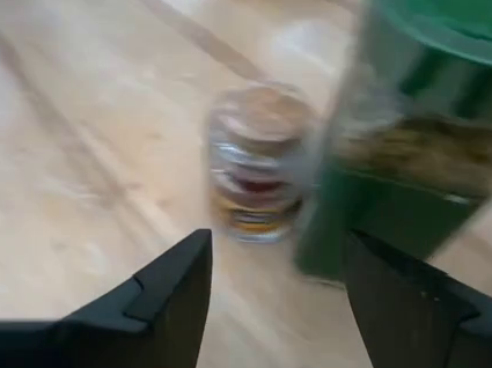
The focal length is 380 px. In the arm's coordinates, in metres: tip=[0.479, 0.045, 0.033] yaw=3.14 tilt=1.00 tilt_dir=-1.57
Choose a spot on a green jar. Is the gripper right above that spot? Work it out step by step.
Green jar: at (432, 129)
Spot straight below the gripper: (271, 301)
Gap right in the image ≈ 0.031 m
Gap up in the image ≈ 0.010 m
Image right, in the arm's axes = (cos(yaw), sin(yaw)) = (cos(3.14), sin(3.14)) = (-1.000, 0.002)
Image up, in the arm's axes = (-sin(yaw), cos(yaw)) = (-0.002, -1.000)
Move = gap right × image right + gap up × image up = 0.031 × (-1.000, 0.002) + 0.010 × (-0.002, -1.000) = (-0.031, -0.010) m
New position = tip + move = (0.479, 0.045) + (-0.031, -0.010) = (0.448, 0.035) m
Distance to move = √((-0.031)² + (-0.010)²) = 0.033 m
Lined up (within 0.02 m)? 0.033 ≥ 0.02, so no
